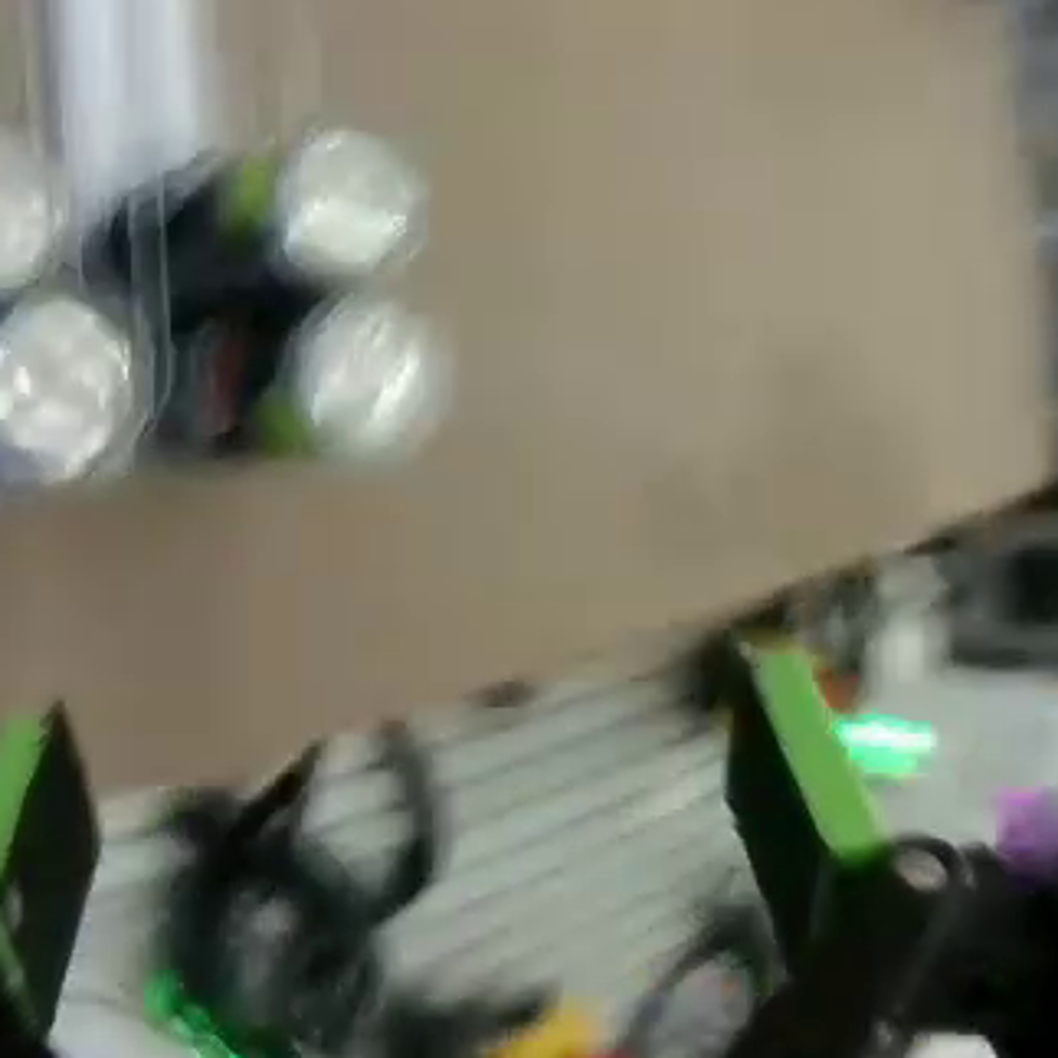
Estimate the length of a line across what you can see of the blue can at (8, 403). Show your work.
Actual span ≈ 4.7 cm
Opposite edges: (8, 309), (8, 483)
Apparent span = 483 - 309 = 174 px
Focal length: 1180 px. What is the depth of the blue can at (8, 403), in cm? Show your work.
Distance from the camera = focal length · actual span / apparent span = 1180 · 4.7 / 174 = 31.9 cm
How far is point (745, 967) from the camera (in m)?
0.909
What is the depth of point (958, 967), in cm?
8.6
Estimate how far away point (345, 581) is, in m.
0.539
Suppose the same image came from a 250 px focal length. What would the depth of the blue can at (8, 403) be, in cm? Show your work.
Distance from the camera = focal length · actual span / apparent span = 250 · 4.7 / 174 = 6.8 cm
